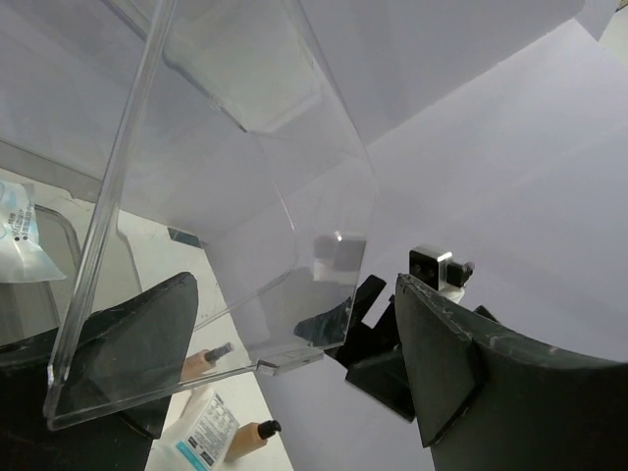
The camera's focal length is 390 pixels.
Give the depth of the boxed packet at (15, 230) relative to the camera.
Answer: 28.3 cm
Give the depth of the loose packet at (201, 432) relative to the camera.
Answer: 51.4 cm
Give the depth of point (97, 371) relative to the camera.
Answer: 8.2 cm
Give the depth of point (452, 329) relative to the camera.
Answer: 9.0 cm
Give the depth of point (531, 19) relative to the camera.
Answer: 70.6 cm
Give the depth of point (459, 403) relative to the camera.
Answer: 8.4 cm
